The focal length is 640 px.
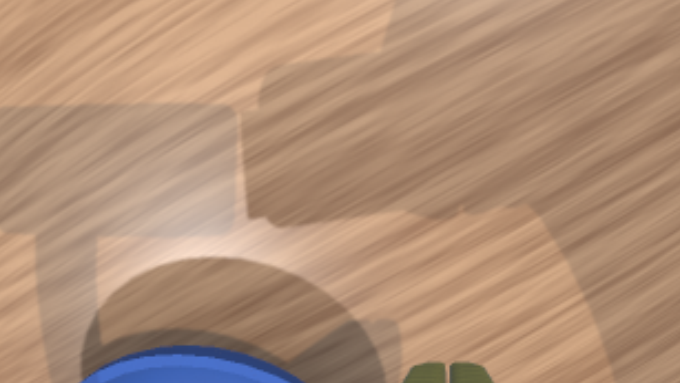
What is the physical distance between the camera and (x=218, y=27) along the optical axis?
5.48 inches

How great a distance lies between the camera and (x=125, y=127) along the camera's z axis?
0.146m

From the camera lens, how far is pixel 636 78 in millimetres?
145

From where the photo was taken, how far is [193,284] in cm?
15.8

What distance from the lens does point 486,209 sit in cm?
15.5
